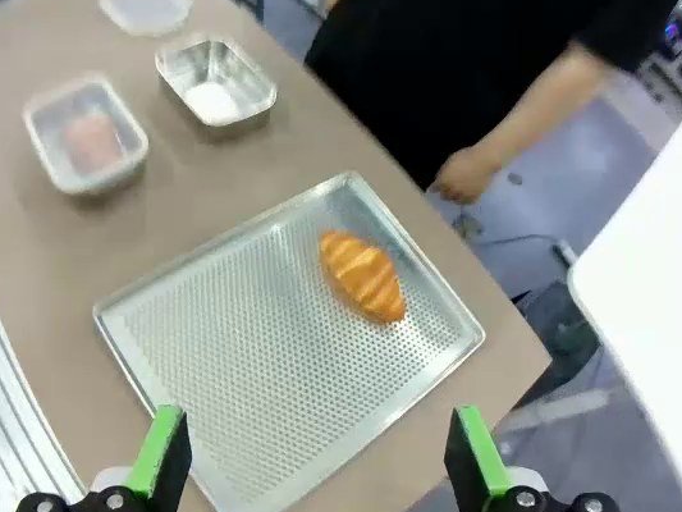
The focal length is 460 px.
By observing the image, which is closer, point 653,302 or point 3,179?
point 3,179

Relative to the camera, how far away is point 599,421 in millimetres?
1621

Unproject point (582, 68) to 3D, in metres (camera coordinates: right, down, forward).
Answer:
(0.346, -0.271, 0.567)

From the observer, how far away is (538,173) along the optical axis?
2181mm

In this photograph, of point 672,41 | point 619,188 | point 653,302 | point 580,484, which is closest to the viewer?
point 653,302

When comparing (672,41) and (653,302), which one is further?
(672,41)

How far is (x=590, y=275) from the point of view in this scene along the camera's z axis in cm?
74.0

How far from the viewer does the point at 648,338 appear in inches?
28.45

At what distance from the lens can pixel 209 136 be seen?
2.070 feet

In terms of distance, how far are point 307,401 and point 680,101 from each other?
482.9cm

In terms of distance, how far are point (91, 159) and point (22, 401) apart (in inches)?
14.01

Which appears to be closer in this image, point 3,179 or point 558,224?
point 3,179

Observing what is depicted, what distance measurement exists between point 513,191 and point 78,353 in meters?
1.99

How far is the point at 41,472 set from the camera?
49.0 cm

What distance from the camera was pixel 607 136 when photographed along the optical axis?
262.0 cm

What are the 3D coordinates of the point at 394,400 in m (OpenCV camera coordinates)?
(0.066, 0.173, 0.542)

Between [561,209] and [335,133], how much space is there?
177.7 centimetres

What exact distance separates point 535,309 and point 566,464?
2.469ft

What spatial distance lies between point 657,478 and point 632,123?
244.8cm

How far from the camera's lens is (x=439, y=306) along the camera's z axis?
2.034 feet

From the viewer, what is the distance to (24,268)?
1.594 ft

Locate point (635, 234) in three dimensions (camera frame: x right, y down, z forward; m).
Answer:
(0.614, -0.053, 0.836)

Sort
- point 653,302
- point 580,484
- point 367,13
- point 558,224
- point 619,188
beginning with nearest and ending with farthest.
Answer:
1. point 367,13
2. point 653,302
3. point 580,484
4. point 558,224
5. point 619,188
